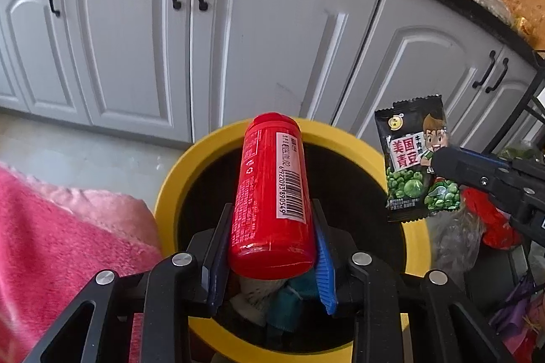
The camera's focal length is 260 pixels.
Q1. If you cut the photo vertically between the red bottle located at (272, 228) and the packet located at (411, 130), would the packet located at (411, 130) be on the right-hand piece?
A1. yes

Q2. For someone standing behind the camera and facing the same way, is the red bottle located at (272, 228) to their right or left of the packet located at (411, 130)?
A2. left

Q3. Dragging both straight at the camera, does the red bottle located at (272, 228) reach it after the packet located at (411, 130)?
A3. no

